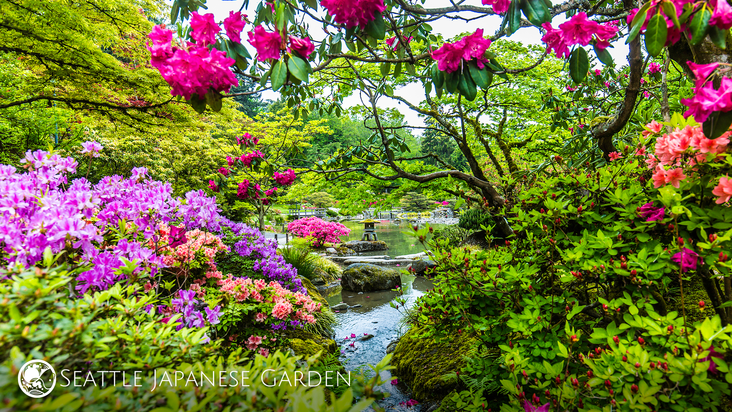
1. How much length does the large boulder located at [369, 278] have? Roughly is fine.
0.7 m
2. closer one? the moss-covered rock located at [430, 364] / the large boulder located at [369, 278]
The moss-covered rock
